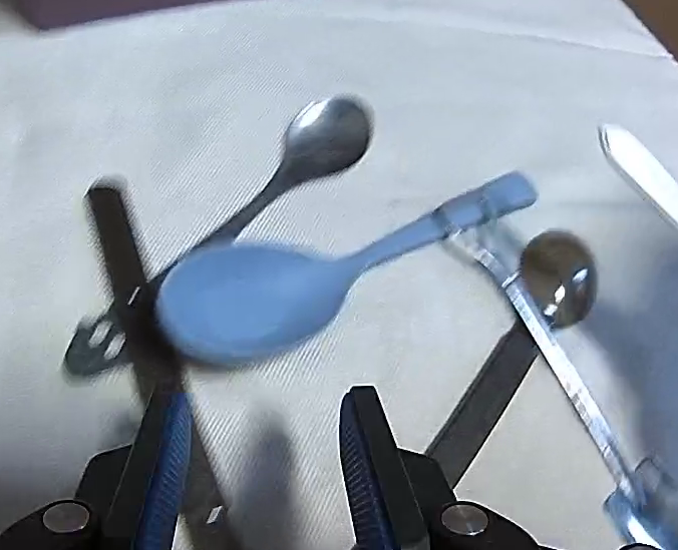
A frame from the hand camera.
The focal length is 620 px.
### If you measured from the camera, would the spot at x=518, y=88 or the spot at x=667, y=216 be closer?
The nearer one is the spot at x=667, y=216.

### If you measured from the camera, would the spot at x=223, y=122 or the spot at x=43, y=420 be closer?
The nearer one is the spot at x=43, y=420.

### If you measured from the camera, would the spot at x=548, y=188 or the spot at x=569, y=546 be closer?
The nearer one is the spot at x=569, y=546.

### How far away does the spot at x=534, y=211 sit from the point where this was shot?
That's 0.231 m.

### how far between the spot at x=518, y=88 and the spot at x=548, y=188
It's about 0.061 m.

